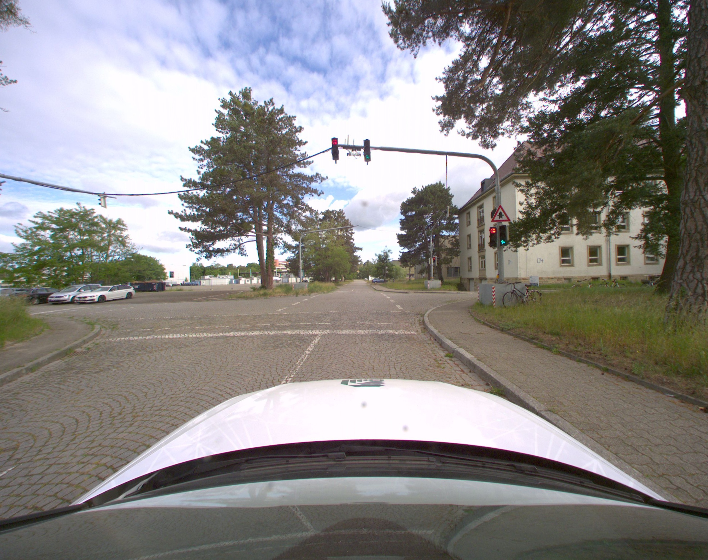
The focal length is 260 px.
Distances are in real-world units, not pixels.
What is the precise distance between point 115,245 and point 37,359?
3674 cm

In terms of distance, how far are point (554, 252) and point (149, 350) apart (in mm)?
34174

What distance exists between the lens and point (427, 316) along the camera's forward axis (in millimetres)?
9870

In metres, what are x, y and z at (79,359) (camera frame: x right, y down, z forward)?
(-6.20, 1.77, 5.87)

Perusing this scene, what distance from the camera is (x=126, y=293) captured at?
1003 inches

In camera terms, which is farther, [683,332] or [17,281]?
[17,281]

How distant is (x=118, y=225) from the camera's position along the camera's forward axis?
110 feet

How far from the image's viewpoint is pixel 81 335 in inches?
318

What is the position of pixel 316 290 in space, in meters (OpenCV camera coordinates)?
(-4.44, 1.22, 27.93)

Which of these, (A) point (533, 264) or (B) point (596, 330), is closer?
(B) point (596, 330)

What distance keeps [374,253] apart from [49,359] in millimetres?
50854

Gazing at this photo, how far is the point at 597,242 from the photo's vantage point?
28.2 meters

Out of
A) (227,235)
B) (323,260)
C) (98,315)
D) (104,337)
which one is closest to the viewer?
(104,337)

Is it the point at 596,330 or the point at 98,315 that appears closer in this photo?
the point at 596,330

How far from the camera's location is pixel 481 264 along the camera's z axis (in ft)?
123

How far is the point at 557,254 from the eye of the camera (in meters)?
28.2

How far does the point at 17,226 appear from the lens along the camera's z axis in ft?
89.0

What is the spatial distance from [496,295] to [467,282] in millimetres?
33719

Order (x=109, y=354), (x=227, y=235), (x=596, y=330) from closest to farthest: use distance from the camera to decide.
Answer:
(x=596, y=330) < (x=109, y=354) < (x=227, y=235)

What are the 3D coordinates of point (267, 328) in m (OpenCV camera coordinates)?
(-2.90, 1.57, 8.40)

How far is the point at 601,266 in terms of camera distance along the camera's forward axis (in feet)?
92.4

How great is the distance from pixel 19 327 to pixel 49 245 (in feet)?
93.6

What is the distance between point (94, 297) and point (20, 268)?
40.3 feet
